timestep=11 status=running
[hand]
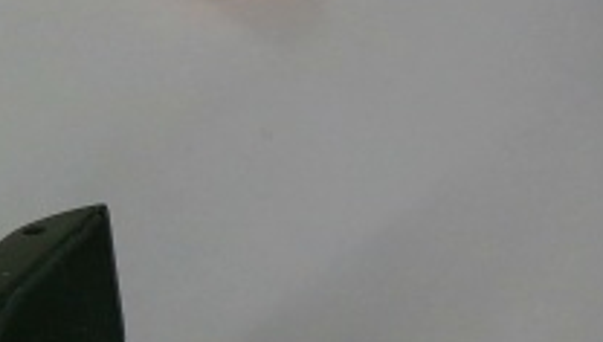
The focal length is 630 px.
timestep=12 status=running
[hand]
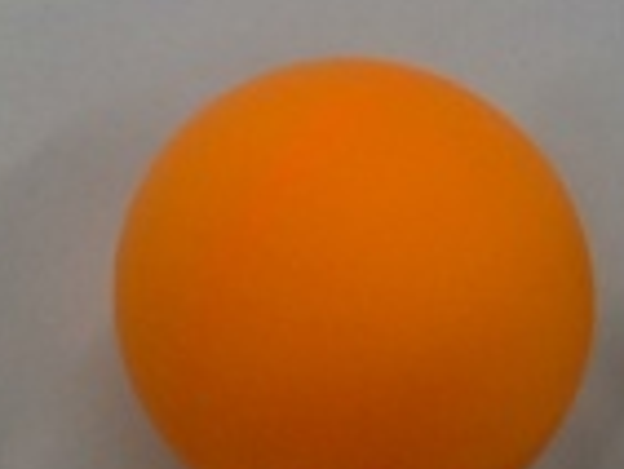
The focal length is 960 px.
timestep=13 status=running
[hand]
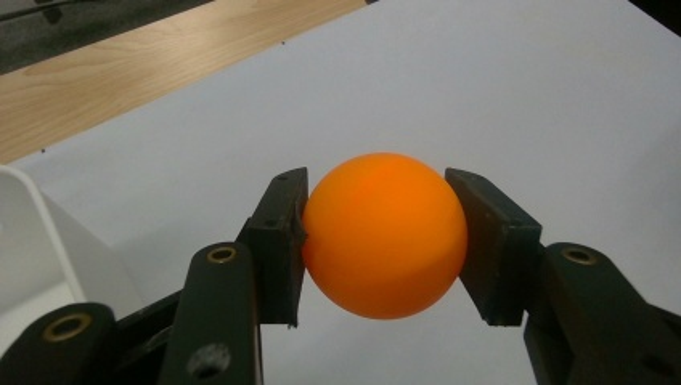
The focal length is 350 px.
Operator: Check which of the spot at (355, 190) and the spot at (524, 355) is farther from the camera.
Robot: The spot at (524, 355).
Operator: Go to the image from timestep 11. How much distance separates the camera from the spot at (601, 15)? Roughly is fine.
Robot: 26 cm.
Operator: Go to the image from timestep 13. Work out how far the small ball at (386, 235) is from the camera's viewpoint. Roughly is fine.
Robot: 8 cm.
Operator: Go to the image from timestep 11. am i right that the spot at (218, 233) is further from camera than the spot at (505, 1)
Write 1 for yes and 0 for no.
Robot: 0
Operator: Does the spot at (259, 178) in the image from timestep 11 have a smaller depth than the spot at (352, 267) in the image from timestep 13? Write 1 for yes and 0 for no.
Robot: 0
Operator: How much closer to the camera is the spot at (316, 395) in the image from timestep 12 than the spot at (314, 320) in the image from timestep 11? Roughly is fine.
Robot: 10 cm.
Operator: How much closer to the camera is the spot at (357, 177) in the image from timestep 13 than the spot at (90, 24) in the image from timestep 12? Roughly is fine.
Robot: 3 cm.
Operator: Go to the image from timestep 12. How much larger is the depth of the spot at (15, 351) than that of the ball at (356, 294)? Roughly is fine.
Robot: 3 cm.
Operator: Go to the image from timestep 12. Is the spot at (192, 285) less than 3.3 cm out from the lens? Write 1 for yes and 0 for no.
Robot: 0
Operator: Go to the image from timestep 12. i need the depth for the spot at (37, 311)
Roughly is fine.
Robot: 10 cm.
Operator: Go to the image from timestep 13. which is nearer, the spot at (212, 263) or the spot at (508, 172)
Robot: The spot at (212, 263).
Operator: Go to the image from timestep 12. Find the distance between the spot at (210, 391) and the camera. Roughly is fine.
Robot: 8 cm.
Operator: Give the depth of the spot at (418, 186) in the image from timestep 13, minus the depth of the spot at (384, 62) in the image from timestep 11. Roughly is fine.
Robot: -15 cm.
